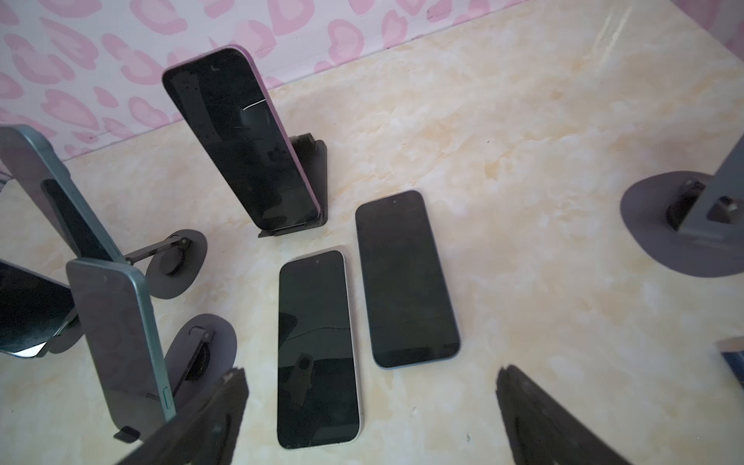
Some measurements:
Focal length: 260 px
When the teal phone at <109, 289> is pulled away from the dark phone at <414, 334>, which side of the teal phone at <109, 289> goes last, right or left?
right
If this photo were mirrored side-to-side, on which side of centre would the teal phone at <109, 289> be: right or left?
right
